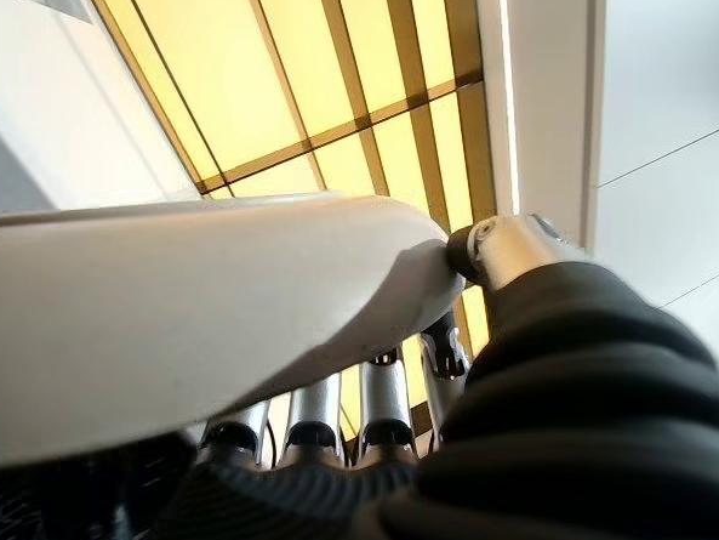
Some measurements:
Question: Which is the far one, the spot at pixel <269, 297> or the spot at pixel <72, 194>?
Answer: The more distant is the spot at pixel <72, 194>.

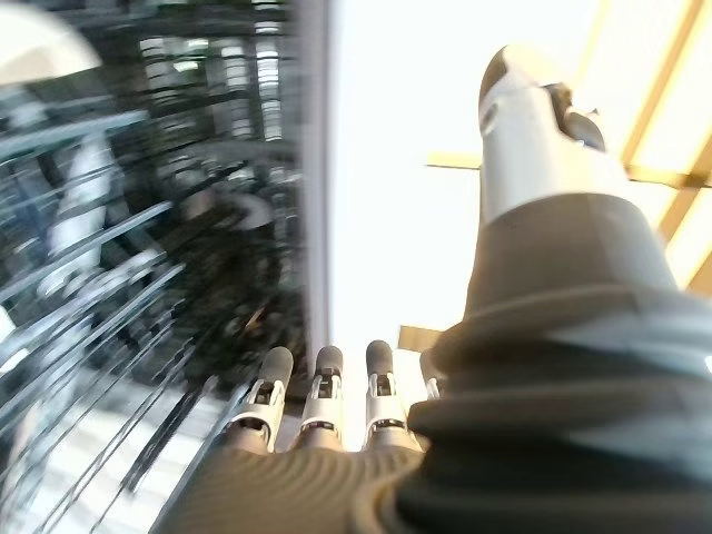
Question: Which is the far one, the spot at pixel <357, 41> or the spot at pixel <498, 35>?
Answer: The more distant is the spot at pixel <498, 35>.

